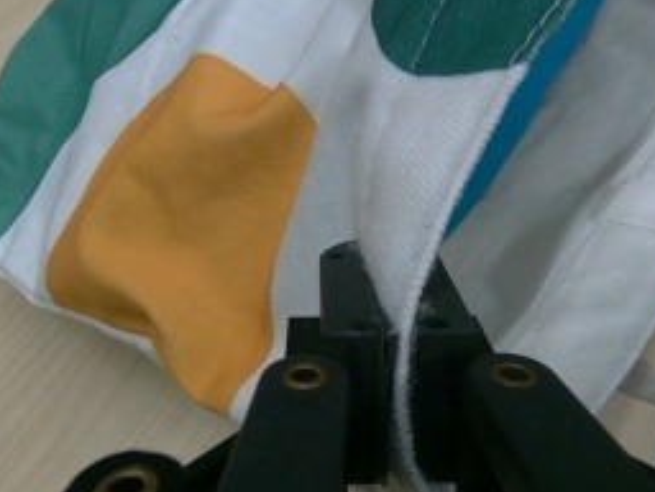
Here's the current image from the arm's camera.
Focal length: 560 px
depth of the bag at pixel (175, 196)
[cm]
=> 25.3 centimeters, roughly.
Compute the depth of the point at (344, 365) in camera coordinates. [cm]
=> 8.0 centimeters.
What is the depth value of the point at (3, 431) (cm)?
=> 28.3 centimeters, roughly.
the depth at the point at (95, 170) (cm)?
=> I'd say 28.0 centimeters.
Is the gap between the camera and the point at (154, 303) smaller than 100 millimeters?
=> Nope
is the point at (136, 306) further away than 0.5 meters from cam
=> Nope
